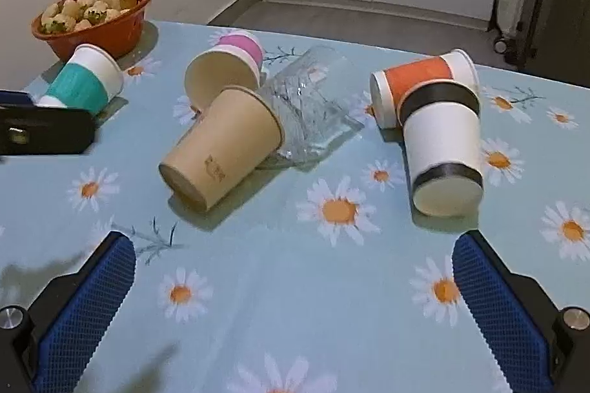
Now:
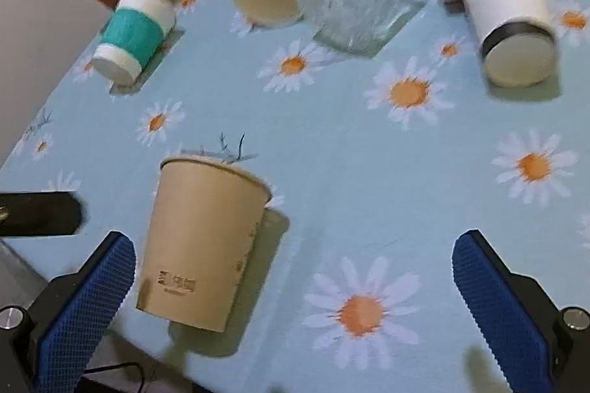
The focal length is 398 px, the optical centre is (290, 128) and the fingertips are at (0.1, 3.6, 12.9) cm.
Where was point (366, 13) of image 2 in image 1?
[311, 129]
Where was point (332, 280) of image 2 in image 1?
[254, 374]
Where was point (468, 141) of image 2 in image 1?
[389, 262]
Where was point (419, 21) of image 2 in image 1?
[356, 142]
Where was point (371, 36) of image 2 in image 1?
[310, 150]
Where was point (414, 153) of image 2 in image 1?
[338, 267]
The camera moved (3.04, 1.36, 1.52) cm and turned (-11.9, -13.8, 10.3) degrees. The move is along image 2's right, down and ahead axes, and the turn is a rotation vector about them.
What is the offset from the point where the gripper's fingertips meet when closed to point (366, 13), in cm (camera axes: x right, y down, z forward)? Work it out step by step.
Match in image 1: (311, 129)
Lens distortion: too large to triangulate
Depth by eye ≈ 29.8 cm
Right of the camera ≈ 5.9 cm
Down from the camera ≈ -9.0 cm
Offset = (right, down, depth) − fingertips = (5.9, -9.0, 29.8) − (0.1, 3.6, 12.9) = (5.8, -12.6, 16.9) cm
Would the fingertips close on that exact spot? no
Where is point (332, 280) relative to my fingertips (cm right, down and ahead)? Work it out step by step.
Match in image 1: (254, 374)
Lens distortion: significant, but it mostly cancels in the depth
Without the rotation = (254, 374) rotated by (11.9, 13.8, -10.3) degrees = (383, 269)
Shift in x = 383 − 332 = 51 px
Pixels from centre = 383 − 290 = 93 px
Depth = (focal length × move right − pixels from centre × move ahead) / shift = (398 × 3.04 − 93 × 1.52) / 51 = (1209.92 − 141.36) / 51 = 1068.56 / 51 = 21.0 cm
Right of the camera ≈ 2.3 cm
Down from the camera ≈ 8.5 cm
Offset = (right, down, depth) − fingertips = (2.3, 8.5, 21.0) − (0.1, 3.6, 12.9) = (2.2, 4.9, 8.1) cm
Would the fingertips close on that exact spot? no
